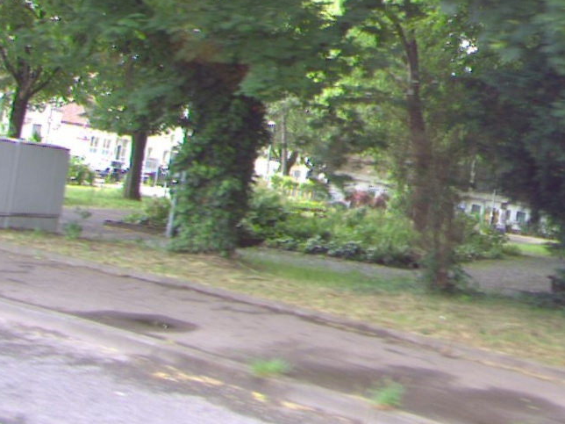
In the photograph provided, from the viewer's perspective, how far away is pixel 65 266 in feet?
35.3

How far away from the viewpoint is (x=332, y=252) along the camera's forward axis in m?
19.0

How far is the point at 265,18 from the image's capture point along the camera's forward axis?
10195mm

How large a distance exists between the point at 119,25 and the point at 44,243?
3503 mm

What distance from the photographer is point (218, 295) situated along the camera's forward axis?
9.48 m

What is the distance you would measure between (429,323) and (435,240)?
271 centimetres

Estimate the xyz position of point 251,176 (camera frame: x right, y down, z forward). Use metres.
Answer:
(-0.39, -0.49, 13.00)

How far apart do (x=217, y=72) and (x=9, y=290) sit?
487 centimetres

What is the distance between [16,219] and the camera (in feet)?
47.1

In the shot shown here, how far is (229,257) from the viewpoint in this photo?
1283 centimetres

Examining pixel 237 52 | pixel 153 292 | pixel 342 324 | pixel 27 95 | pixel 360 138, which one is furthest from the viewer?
pixel 27 95

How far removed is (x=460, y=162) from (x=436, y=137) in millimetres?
441

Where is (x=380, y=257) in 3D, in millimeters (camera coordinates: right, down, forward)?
(2082, 940, 18480)

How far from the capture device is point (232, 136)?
41.2 ft

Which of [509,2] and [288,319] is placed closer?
[509,2]

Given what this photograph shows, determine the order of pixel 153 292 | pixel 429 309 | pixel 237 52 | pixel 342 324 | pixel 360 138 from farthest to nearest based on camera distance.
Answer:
1. pixel 237 52
2. pixel 360 138
3. pixel 429 309
4. pixel 153 292
5. pixel 342 324

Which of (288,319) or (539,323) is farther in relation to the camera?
(539,323)

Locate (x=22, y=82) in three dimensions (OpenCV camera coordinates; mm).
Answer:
(-9595, -4852, 36852)

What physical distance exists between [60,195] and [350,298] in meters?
6.31

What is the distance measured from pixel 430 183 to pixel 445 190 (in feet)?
0.71

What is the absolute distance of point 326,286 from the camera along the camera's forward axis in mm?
11911

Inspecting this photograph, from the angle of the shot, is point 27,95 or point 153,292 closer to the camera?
point 153,292

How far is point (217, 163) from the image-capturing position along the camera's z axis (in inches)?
501
